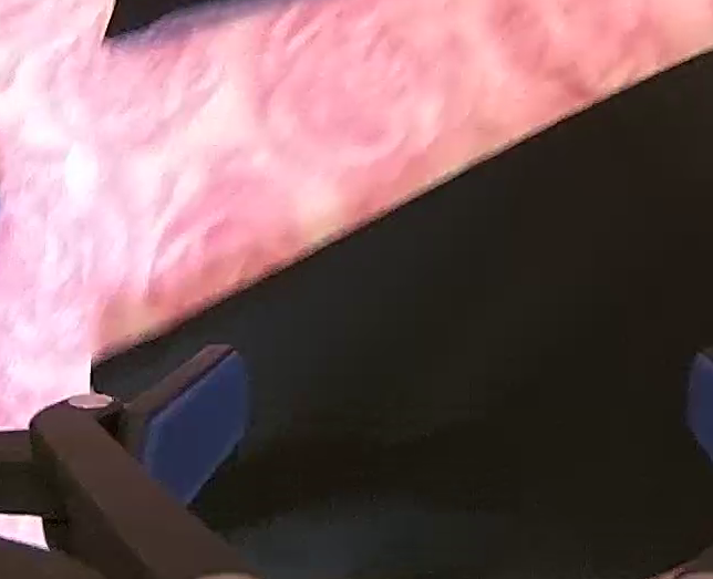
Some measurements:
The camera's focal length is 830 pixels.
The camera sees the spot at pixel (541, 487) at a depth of 0.33 metres.
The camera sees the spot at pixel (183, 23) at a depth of 0.44 metres.
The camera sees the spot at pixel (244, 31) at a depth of 0.43 metres.
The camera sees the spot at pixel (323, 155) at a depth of 0.40 metres.
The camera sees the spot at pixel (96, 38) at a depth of 0.45 metres.
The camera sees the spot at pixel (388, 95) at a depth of 0.40 metres.
